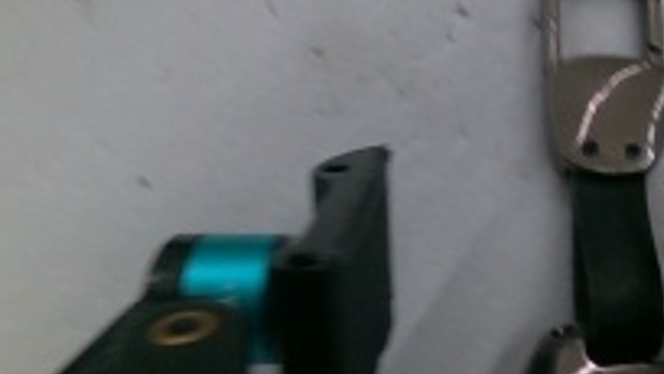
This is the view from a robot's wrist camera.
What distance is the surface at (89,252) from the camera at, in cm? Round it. Roughly 13 centimetres.
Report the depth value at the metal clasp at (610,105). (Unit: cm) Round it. Depth: 11 centimetres.
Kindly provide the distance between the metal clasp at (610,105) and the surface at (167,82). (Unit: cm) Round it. It's about 8 centimetres.
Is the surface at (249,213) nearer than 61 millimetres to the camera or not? no
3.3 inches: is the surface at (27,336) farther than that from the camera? yes
